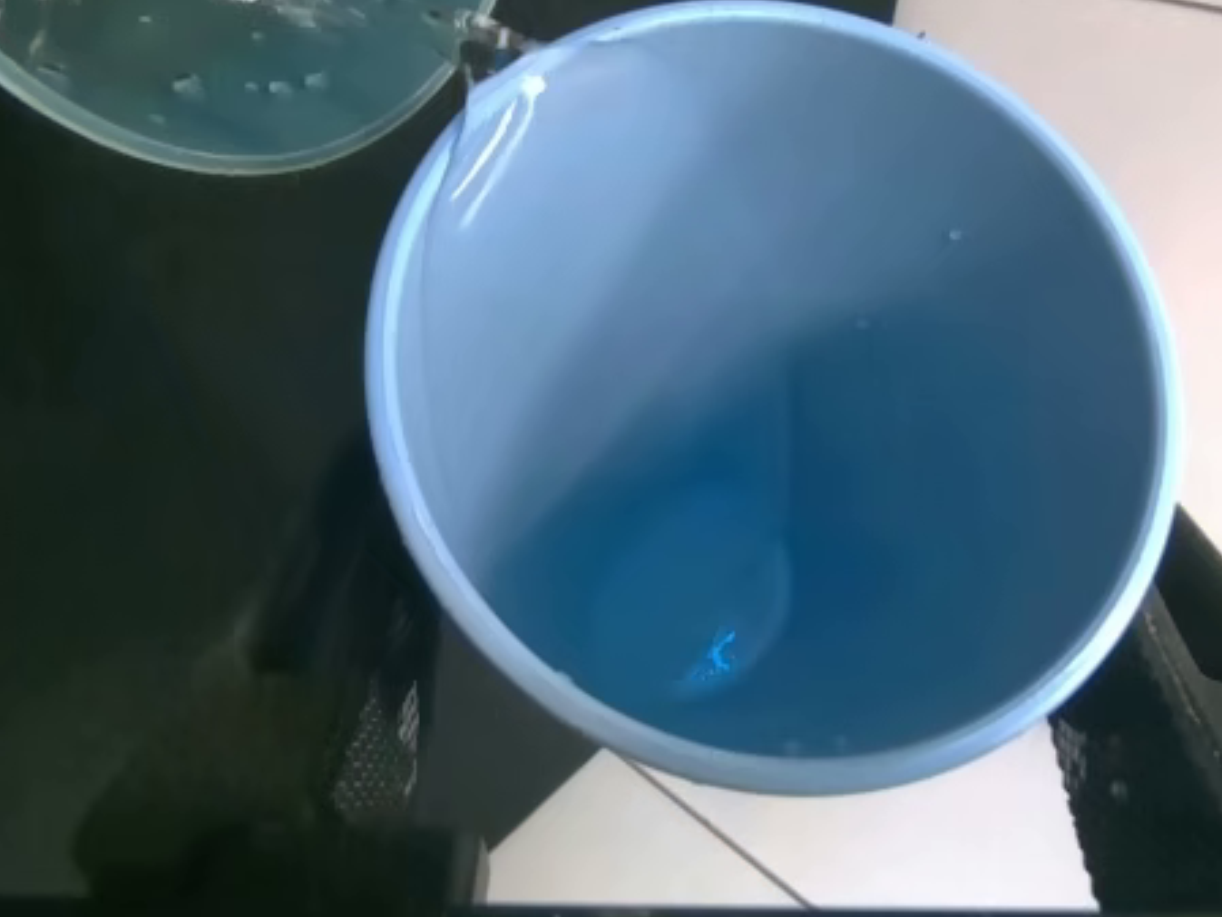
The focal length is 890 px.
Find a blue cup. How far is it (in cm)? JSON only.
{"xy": [866, 213], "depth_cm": 10.6}
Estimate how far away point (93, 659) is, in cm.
22.7
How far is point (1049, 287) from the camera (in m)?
0.09
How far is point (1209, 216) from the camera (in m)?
0.40
